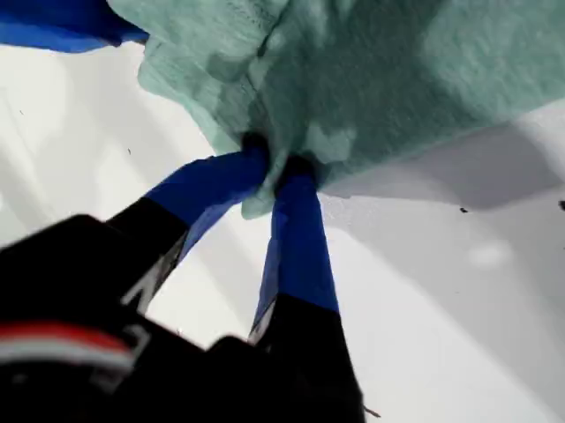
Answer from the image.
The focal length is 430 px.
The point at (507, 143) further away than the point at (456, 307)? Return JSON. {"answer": false}
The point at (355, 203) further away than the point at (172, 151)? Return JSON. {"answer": false}
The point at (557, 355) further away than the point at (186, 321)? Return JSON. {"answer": false}
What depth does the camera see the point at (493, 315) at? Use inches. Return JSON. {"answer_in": 6.0}
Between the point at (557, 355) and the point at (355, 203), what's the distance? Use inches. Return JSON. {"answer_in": 3.3}
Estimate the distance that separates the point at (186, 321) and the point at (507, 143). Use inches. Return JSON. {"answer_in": 9.0}
